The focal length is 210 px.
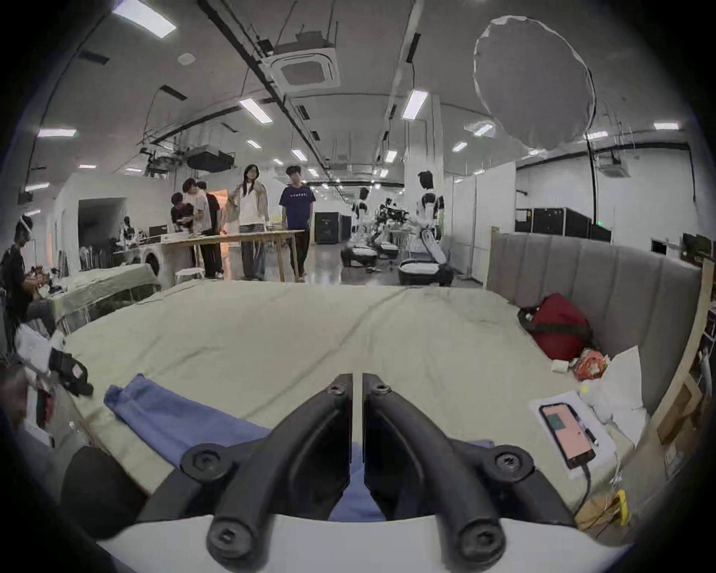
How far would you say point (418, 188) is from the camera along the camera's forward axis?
5.442 meters

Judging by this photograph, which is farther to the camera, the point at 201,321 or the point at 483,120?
the point at 483,120

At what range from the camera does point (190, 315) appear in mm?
675

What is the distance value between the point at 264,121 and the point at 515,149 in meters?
9.049

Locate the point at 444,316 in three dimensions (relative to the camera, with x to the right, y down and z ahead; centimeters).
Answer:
(32.9, 11.2, 75.5)

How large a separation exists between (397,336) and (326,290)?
55.5cm

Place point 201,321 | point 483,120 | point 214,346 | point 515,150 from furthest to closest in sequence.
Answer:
point 515,150 → point 483,120 → point 201,321 → point 214,346

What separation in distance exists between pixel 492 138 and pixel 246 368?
31.720 feet

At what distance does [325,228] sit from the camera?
799.0 cm

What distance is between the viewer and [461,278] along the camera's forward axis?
3.257m

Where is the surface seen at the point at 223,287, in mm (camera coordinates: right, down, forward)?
(-787, 0, 1078)

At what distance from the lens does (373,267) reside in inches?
151.33

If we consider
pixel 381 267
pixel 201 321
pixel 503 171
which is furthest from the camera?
pixel 381 267

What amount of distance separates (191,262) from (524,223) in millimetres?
6138

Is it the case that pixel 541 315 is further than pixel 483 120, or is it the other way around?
pixel 483 120

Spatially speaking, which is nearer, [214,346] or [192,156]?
[214,346]

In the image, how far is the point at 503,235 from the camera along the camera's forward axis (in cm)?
92.5

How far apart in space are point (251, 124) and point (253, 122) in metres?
0.178

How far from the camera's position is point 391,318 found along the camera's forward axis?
29.50 inches

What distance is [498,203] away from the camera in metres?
2.315

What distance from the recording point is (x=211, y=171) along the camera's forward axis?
5.592 m

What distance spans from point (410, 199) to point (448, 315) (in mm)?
5593

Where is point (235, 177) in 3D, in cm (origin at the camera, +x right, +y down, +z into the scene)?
(-419.8, -374.6, 586.0)
